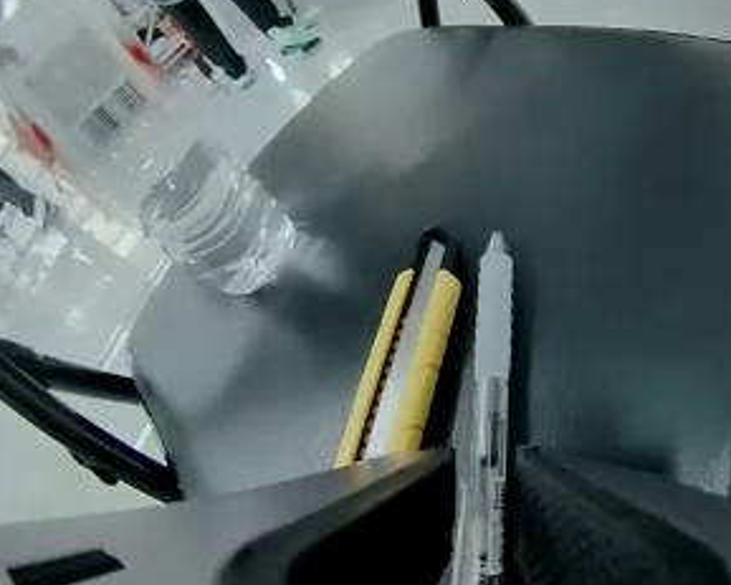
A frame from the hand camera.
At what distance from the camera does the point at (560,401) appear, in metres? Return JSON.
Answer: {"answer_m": 0.118}
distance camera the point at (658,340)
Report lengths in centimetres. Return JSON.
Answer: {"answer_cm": 10.5}
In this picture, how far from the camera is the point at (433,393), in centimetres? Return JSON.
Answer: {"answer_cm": 14.0}
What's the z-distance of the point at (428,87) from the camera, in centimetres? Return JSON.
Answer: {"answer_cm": 25.0}
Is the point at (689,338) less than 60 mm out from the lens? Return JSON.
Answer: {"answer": false}
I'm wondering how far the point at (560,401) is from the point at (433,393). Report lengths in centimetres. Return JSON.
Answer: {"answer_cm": 4.6}
